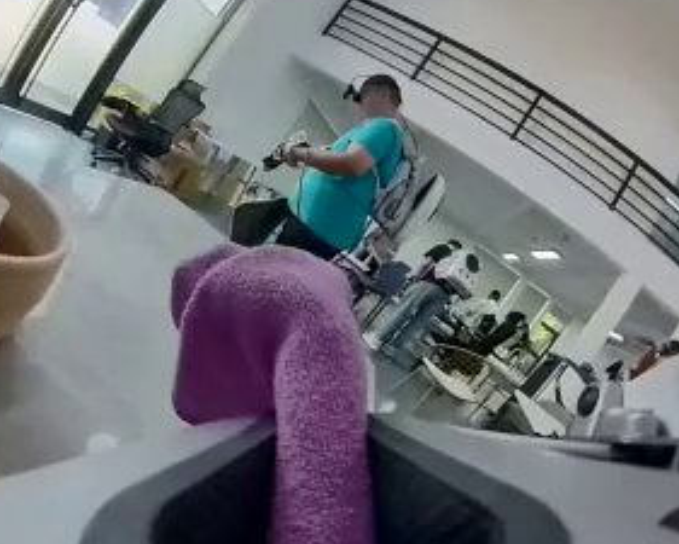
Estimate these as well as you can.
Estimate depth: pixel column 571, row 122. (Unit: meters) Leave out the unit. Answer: 4.01
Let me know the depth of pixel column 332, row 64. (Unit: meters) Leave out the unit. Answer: 4.49
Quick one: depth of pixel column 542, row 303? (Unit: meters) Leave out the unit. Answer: 7.09
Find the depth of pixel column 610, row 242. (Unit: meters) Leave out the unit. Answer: 3.92
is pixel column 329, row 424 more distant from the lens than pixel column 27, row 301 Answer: No
